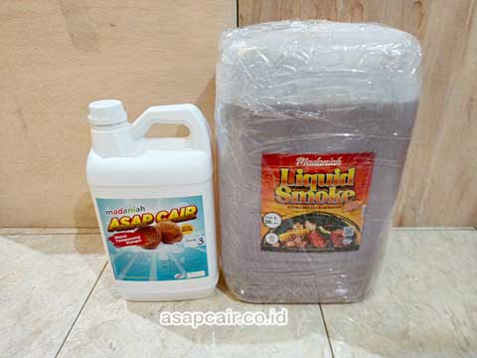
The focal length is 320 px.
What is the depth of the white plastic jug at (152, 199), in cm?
54.3
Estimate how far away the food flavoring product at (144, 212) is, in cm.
54.3
